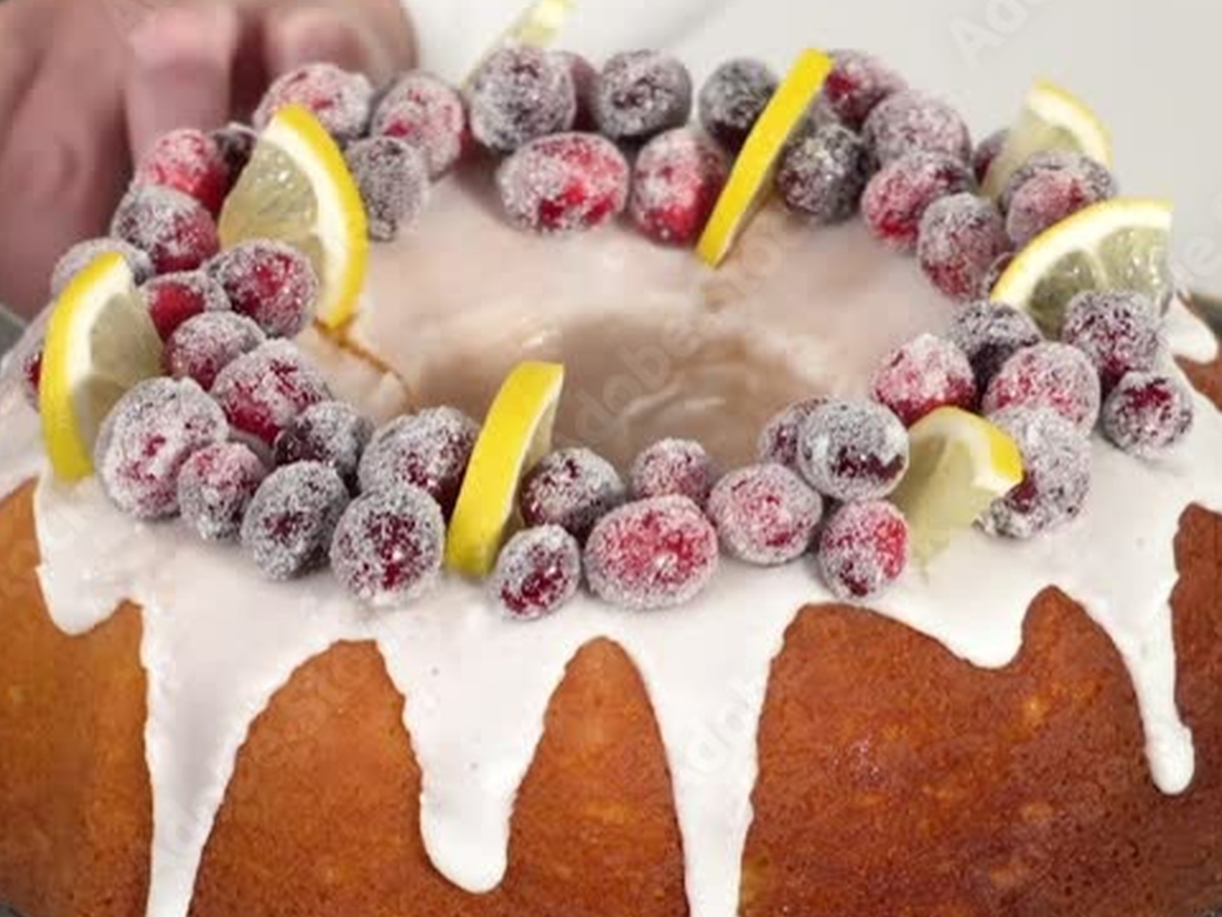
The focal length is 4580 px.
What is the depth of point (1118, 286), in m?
0.842
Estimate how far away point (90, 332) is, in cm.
82.6
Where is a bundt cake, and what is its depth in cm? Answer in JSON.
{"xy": [622, 584], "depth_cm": 77.9}
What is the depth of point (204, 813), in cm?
81.1
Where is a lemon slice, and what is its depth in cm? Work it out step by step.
Position in the image: (92, 360)
Endpoints: (62, 480), (120, 255)
Span in pixels = sqrt((120 - 62)^2 + (480 - 255)^2) = 232 px
True span: about 4.2 cm
Depth = focal length * true span / span in pixels = 4580 * 4.2 / 232 = 82.9 cm
